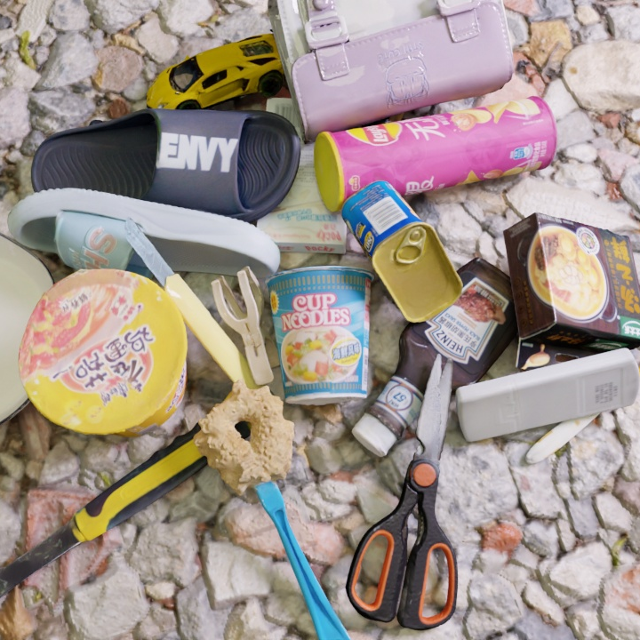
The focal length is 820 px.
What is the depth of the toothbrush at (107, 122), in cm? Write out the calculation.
Edges: (91, 120), (296, 131)
Physical size parallel to the image plane ~ 20.0 cm
Size in pixels = sqrt((296 - 91)**2 + (131 - 120)**2) = 205 px
Depth = focal length * physical size / size in pixels = 820 * 20.0 / 205 = 80.0 cm
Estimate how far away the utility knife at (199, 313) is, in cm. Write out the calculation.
Edges: (132, 220), (249, 387)
Physical size parallel to the image plane ~ 17.5 cm
Size in pixels = sqrt((249 - 132)**2 + (387 - 220)**2) = 204 px
Depth = focal length * physical size / size in pixels = 820 * 17.5 / 204 = 70.3 cm
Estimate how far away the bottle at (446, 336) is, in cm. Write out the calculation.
Edges: (509, 278), (358, 440)
Physical size parallel to the image plane ~ 19.6 cm
Size in pixels = sqrt((509 - 358)**2 + (440 - 278)**2) = 221 px
Depth = focal length * physical size / size in pixels = 820 * 19.6 / 221 = 72.7 cm
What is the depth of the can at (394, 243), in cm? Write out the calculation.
Edges: (365, 187), (443, 310)
Physical size parallel to the image plane ~ 12.6 cm
Size in pixels = sqrt((443 - 365)**2 + (310 - 187)**2) = 146 px
Depth = focal length * physical size / size in pixels = 820 * 12.6 / 146 = 70.8 cm
